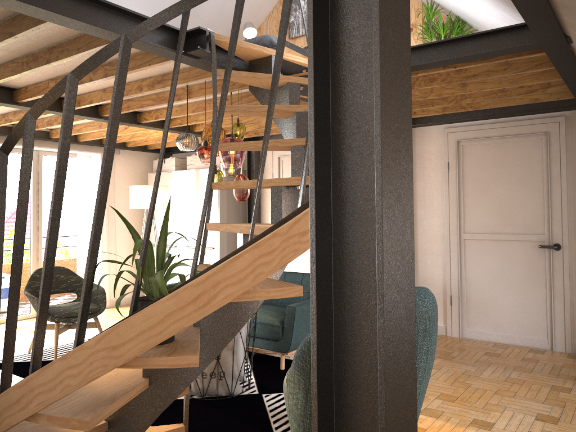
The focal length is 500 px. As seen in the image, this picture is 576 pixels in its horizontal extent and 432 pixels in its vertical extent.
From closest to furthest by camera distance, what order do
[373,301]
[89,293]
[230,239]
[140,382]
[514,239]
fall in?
[373,301] → [89,293] → [140,382] → [514,239] → [230,239]

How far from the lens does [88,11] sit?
8.42 feet

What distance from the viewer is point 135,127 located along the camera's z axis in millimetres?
6126

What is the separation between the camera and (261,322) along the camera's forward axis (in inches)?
175

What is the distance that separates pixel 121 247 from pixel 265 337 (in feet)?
12.8

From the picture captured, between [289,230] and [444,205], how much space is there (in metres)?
4.08

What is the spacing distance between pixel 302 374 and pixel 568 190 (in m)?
3.62

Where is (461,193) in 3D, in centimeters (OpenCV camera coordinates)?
(190, -2, 546)

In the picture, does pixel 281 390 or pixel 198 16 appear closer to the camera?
pixel 281 390

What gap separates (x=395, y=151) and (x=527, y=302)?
493cm

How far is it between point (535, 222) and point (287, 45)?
3117 millimetres

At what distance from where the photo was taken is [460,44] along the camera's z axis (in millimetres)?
3209

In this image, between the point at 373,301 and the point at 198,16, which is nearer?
the point at 373,301

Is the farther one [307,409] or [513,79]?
[513,79]

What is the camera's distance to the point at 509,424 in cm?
324

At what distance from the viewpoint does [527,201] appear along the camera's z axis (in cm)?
508

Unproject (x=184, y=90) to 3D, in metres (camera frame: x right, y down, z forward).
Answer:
(-0.91, -0.91, 4.36)

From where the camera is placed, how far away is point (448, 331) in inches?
217

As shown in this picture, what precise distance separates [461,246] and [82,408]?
4449 mm

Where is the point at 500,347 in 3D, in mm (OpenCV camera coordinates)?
(2144, 1542, 5020)

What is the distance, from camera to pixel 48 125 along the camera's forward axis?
566 cm

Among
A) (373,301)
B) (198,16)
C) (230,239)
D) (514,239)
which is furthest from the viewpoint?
(230,239)

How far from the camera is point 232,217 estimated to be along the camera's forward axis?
23.0 ft
